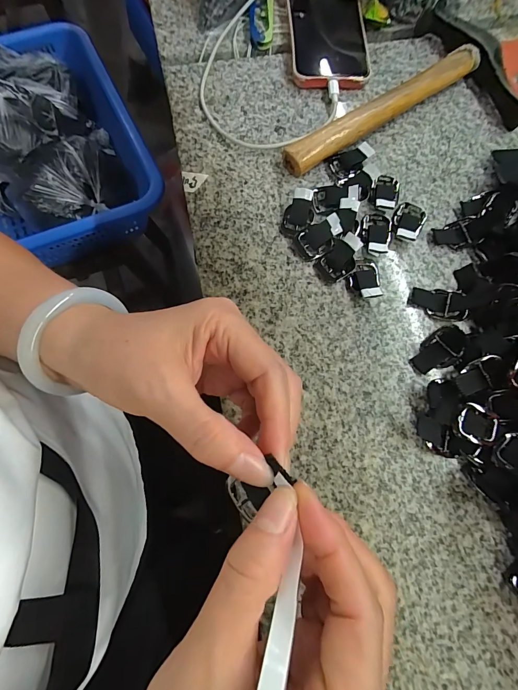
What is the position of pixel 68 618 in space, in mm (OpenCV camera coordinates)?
(-118, 169, 211)

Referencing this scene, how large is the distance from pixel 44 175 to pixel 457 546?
666mm

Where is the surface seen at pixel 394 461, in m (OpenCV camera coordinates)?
(0.096, 0.083, 0.243)

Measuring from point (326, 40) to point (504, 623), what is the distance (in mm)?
554

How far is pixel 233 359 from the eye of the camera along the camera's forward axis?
0.538ft

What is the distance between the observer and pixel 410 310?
27.3 cm

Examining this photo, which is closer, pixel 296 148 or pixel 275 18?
pixel 296 148

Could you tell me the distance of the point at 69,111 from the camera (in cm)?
56.7

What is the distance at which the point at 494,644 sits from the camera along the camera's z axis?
21.6 centimetres

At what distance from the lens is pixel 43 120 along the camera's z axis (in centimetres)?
51.8

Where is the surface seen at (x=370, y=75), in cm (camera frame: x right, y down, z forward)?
(10.8, -26.0, 33.0)

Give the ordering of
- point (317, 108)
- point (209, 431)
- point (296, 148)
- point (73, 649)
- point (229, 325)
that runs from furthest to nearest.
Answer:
1. point (317, 108)
2. point (296, 148)
3. point (73, 649)
4. point (229, 325)
5. point (209, 431)

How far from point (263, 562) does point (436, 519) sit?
0.555 feet

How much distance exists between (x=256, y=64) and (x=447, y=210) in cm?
23.3

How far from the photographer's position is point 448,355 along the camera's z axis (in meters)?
0.26

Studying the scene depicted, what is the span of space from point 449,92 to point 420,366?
0.28m

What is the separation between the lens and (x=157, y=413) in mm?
143

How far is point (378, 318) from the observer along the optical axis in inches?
10.66

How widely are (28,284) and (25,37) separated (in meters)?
0.68

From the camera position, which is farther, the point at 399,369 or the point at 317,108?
the point at 317,108

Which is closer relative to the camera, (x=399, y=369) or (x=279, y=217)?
(x=399, y=369)

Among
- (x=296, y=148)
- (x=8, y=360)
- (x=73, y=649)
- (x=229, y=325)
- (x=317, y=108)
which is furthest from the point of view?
(x=317, y=108)

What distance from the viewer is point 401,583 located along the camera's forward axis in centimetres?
22.3
